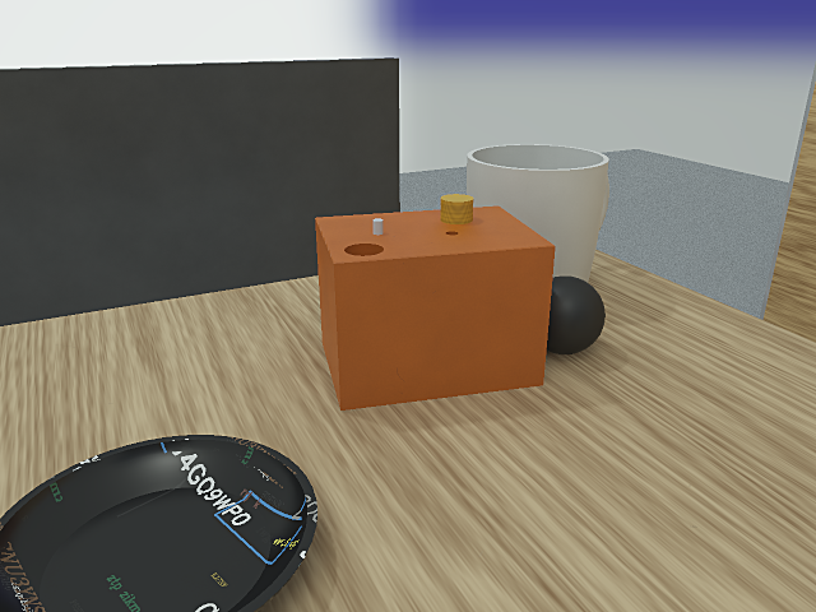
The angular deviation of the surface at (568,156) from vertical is 0°.
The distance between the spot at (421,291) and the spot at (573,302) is 4 in.
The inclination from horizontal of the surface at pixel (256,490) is 37°.
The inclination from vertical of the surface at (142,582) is 90°.
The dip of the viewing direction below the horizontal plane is 23°.
